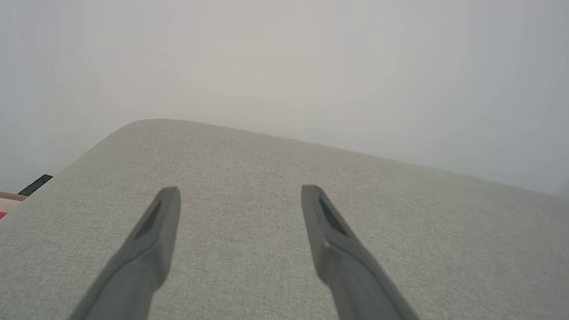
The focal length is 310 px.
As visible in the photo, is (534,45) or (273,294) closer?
(273,294)

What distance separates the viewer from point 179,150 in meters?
0.435

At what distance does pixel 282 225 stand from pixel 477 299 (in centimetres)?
19.4

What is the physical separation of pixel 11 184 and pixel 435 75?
3.522ft

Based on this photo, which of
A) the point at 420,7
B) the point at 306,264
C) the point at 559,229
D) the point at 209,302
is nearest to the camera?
the point at 209,302

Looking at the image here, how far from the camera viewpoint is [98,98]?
71.5 cm

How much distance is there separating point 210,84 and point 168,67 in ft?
0.340

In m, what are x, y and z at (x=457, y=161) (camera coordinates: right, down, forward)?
(0.410, 0.005, 0.777)

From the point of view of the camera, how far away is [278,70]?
0.678 meters

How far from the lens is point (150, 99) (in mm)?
713

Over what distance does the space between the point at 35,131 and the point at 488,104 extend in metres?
1.135

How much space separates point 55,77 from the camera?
2.272 ft

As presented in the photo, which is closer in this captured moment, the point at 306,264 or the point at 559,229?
the point at 306,264

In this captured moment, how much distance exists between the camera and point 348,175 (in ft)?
1.489

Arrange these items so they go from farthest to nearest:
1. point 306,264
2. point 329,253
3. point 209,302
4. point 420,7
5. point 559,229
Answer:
point 420,7 > point 559,229 > point 306,264 > point 209,302 > point 329,253

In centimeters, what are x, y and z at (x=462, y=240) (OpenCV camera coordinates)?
(20.3, 9.3, 37.0)

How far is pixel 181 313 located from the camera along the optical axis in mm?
226

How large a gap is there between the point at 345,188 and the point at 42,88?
2.588 ft

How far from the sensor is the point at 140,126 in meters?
0.512

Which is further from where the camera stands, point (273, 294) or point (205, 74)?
point (205, 74)

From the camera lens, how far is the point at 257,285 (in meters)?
0.260

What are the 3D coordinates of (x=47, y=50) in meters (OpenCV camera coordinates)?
(-0.569, -0.265, 0.664)

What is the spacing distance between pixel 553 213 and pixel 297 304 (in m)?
0.461
